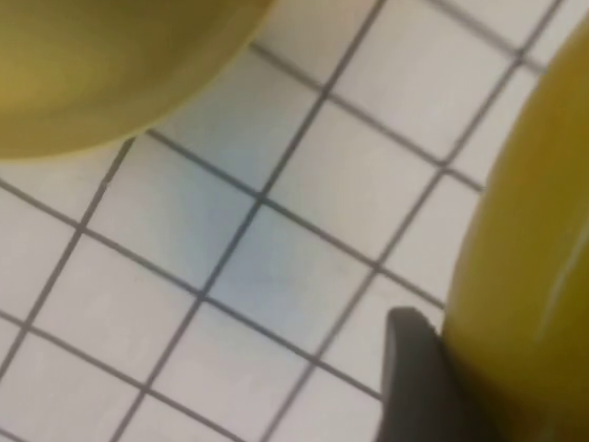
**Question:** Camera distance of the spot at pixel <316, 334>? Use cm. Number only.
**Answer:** 22.7

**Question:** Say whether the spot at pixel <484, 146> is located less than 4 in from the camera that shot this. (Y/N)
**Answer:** N

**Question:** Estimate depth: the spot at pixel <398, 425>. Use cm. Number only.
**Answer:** 7.1

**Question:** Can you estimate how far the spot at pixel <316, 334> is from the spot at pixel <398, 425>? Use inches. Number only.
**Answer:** 6.2

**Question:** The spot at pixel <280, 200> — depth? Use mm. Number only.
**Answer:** 218

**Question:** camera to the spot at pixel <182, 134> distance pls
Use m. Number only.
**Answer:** 0.212

